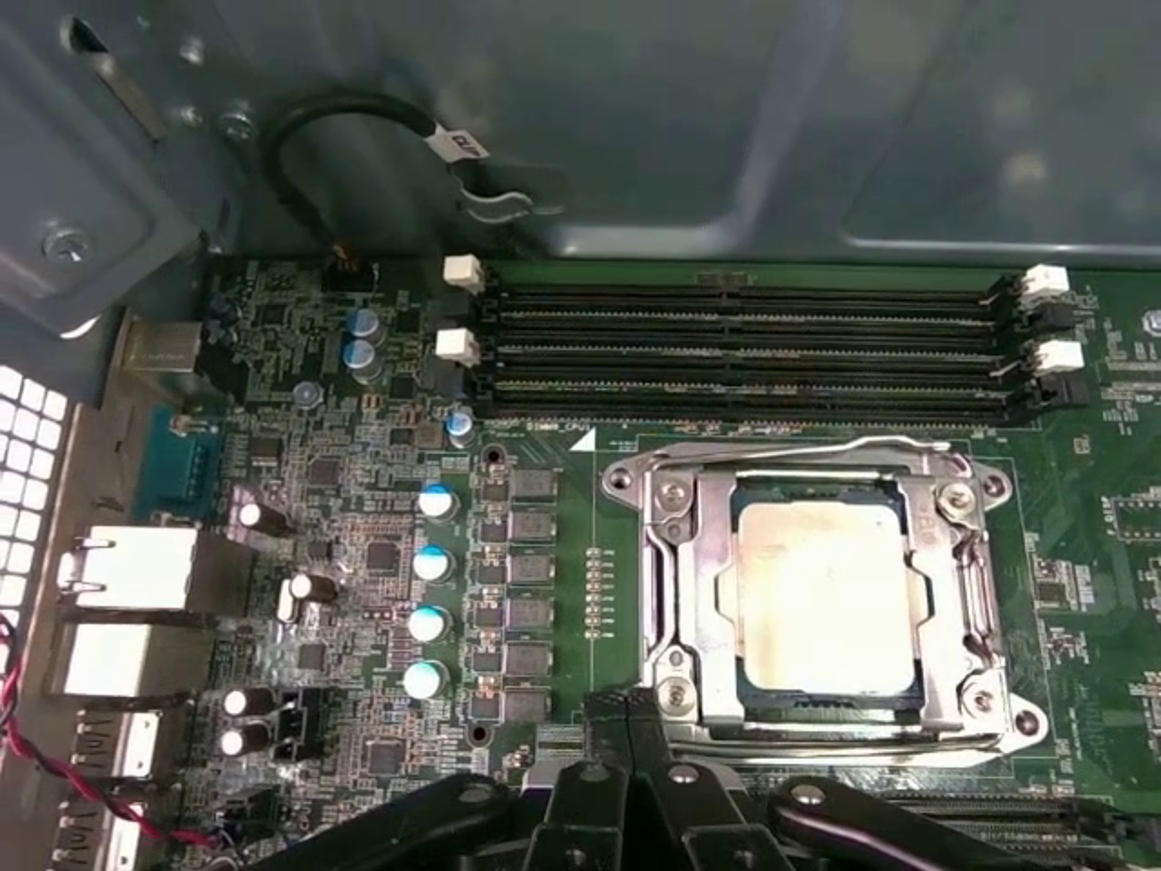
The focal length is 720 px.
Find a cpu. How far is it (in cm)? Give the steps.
Position in the image: (820, 596)
Endpoints: (815, 501), (815, 694)
Size in the image = 694 - 501 = 193 px
Real size: about 4.4 cm
Distance = focal length * real size / size in the image = 720 * 4.4 / 193 = 16.4 cm
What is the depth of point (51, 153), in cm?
11.4
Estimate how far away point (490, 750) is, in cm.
16.4
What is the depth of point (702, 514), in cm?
17.3
